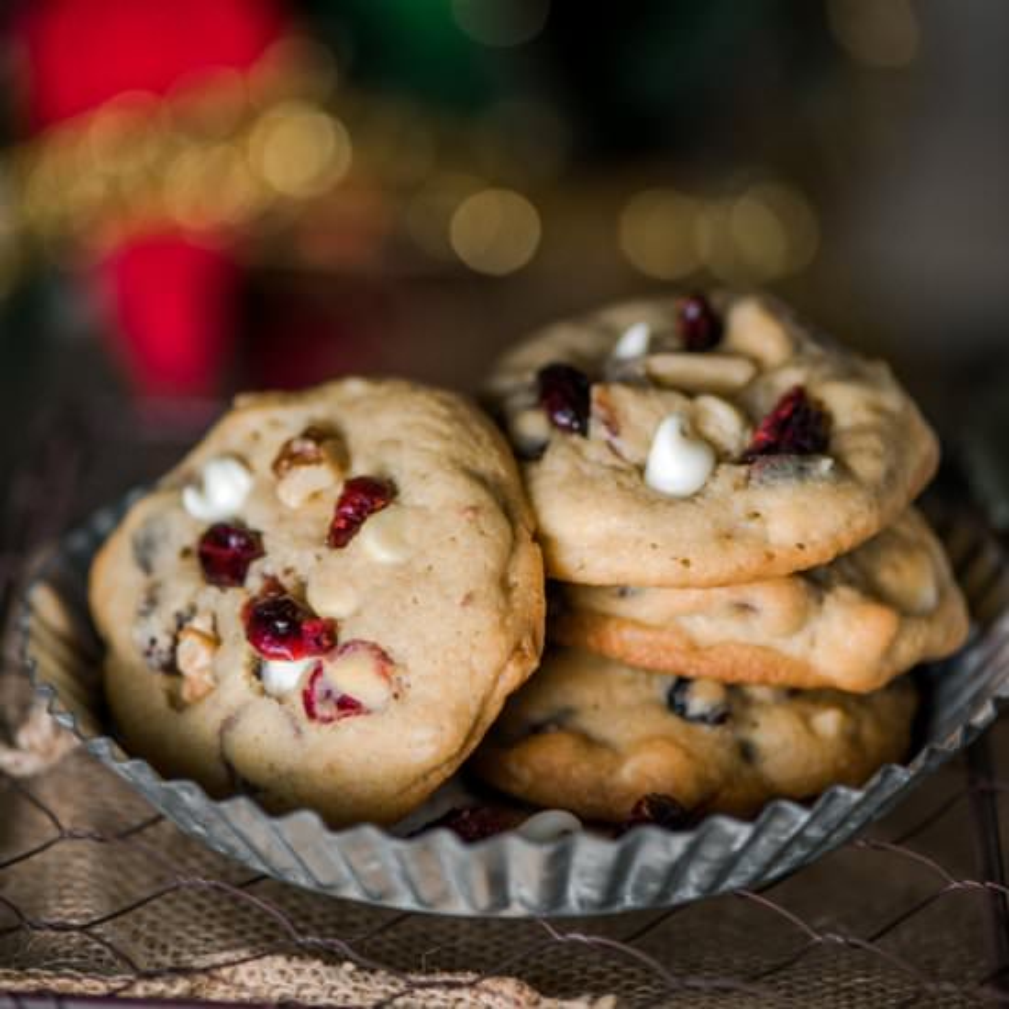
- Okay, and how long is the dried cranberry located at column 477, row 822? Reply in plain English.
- I make the dried cranberry located at column 477, row 822 about 0.015 m.
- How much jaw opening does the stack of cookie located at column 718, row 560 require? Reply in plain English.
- About 0.082 m across.
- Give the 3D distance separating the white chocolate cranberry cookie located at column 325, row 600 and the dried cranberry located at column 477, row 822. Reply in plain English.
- My estimate is 0.042 m.
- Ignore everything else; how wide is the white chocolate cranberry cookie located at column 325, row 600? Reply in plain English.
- I'd put it at 0.075 m.
